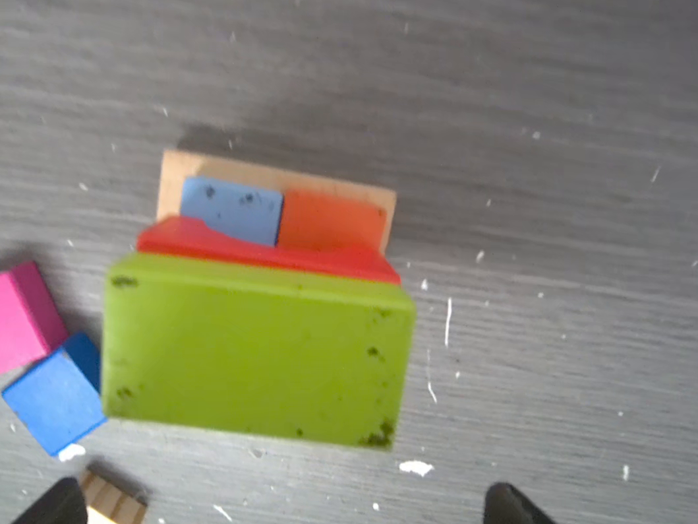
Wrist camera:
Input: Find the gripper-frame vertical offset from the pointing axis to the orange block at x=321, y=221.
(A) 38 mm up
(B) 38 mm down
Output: A
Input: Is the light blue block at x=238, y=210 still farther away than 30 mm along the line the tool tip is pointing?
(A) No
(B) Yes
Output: B
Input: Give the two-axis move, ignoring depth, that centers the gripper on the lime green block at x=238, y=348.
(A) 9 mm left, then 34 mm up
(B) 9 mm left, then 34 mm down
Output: A
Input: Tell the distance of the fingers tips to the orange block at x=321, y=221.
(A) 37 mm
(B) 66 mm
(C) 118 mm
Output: B
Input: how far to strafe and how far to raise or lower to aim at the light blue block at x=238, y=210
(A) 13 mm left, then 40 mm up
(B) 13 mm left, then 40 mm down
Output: A
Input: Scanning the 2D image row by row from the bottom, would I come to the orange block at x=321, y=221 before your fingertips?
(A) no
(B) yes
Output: A
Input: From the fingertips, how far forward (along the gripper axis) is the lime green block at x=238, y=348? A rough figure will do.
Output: 6 mm
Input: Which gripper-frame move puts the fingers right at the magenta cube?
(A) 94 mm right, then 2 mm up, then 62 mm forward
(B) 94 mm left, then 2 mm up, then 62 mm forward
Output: B
